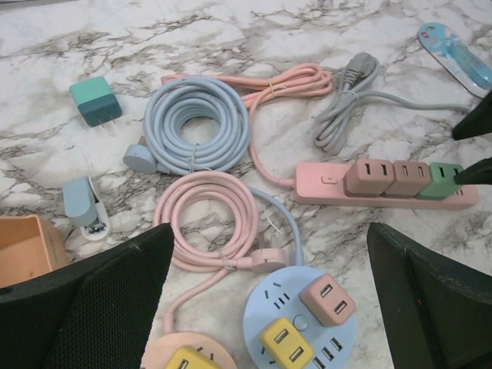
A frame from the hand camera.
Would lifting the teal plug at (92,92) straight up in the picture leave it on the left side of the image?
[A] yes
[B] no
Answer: A
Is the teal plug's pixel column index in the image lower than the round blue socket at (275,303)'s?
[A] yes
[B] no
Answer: A
